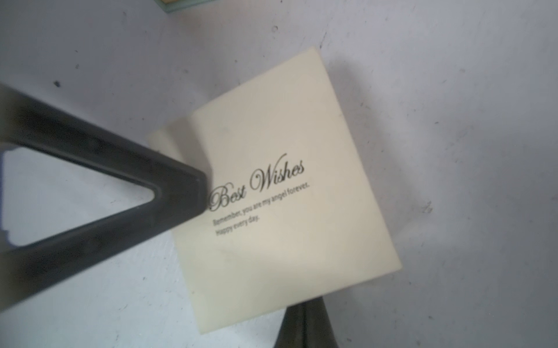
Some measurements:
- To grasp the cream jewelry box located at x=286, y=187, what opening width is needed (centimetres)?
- Around 8 cm, I'd say.
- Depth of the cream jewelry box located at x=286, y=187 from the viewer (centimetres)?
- Close to 8 cm.
